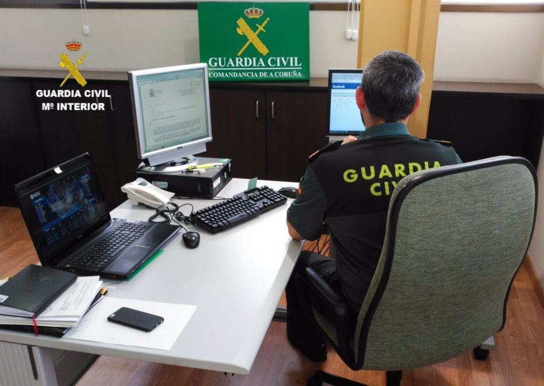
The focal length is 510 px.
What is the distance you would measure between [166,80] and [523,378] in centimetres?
195

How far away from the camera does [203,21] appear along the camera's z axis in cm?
319

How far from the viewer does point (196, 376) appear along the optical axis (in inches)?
83.2

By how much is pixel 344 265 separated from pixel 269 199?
592 mm

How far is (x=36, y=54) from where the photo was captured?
3.78 metres

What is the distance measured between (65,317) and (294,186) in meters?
1.19

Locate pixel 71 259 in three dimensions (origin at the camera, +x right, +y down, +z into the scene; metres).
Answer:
(-0.63, 0.21, 1.58)

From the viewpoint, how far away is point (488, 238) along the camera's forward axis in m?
1.25

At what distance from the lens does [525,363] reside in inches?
86.0

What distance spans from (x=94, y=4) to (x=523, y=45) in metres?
2.86

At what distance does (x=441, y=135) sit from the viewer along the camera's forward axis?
315cm

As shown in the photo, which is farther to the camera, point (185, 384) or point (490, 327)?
point (185, 384)

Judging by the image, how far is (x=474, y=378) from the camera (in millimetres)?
2105

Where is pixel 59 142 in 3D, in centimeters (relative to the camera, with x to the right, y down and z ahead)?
(-149, -36, 355)

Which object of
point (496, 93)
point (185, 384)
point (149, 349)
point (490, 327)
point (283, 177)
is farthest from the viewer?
point (283, 177)

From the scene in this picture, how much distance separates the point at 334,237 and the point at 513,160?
1.77 ft

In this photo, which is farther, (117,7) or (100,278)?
(117,7)

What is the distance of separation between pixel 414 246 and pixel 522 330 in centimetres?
155

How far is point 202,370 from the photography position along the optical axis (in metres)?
2.14

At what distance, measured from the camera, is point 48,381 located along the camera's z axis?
1.34 m

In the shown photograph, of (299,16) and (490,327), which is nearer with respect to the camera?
(490,327)

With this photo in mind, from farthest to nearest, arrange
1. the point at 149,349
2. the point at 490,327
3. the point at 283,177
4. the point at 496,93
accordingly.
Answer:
the point at 283,177 → the point at 496,93 → the point at 490,327 → the point at 149,349

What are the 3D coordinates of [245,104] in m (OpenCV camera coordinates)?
(-0.17, -0.57, 3.22)
